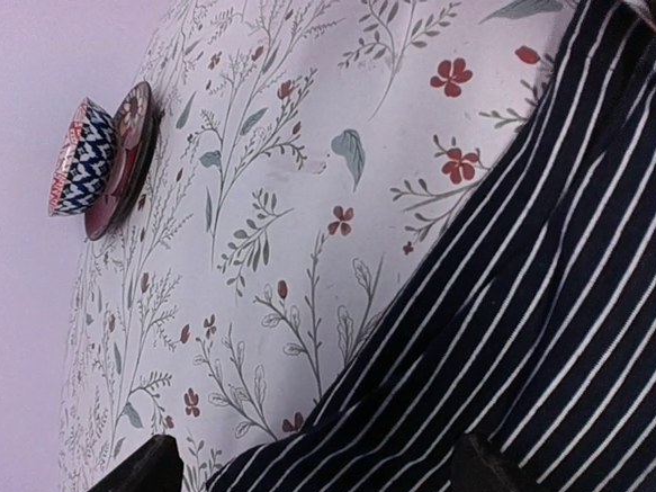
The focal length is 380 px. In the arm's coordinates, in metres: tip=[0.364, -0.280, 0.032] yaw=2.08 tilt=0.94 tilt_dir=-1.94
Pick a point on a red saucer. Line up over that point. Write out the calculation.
Red saucer: at (128, 117)
Spot straight below the gripper: (373, 440)
Offset right in the picture ≈ -0.278 m
Offset up in the picture ≈ 0.257 m
Picture right, in the arm's axes = (cos(yaw), sin(yaw)) = (cos(2.08), sin(2.08)) = (-0.487, 0.873)
Picture up, in the arm's axes = (-sin(yaw), cos(yaw)) = (-0.873, -0.487)
Move = offset right × picture right + offset up × picture up = -0.278 × (-0.487, 0.873) + 0.257 × (-0.873, -0.487) = (-0.089, -0.368) m
Target = tip + move = (0.364, -0.280) + (-0.089, -0.368) = (0.275, -0.648) m
Distance to move = √((-0.089)² + (-0.368)²) = 0.379 m
Lined up before moving (within 0.02 m)? 0.379 ≥ 0.02, so no
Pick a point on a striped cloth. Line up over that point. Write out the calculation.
Striped cloth: at (530, 337)
Spot straight below the gripper: (373, 440)
Offset right in the picture ≈ 0.050 m
Offset up in the picture ≈ 0.030 m
Picture right, in the arm's axes = (cos(yaw), sin(yaw)) = (cos(2.08), sin(2.08)) = (-0.487, 0.873)
Picture up, in the arm's axes = (-sin(yaw), cos(yaw)) = (-0.873, -0.487)
Move = offset right × picture right + offset up × picture up = 0.050 × (-0.487, 0.873) + 0.030 × (-0.873, -0.487) = (-0.051, 0.029) m
Target = tip + move = (0.364, -0.280) + (-0.051, 0.029) = (0.313, -0.251) m
Distance to move = √((-0.051)² + 0.029²) = 0.059 m
Lined up before moving (within 0.02 m)? 0.059 ≥ 0.02, so no
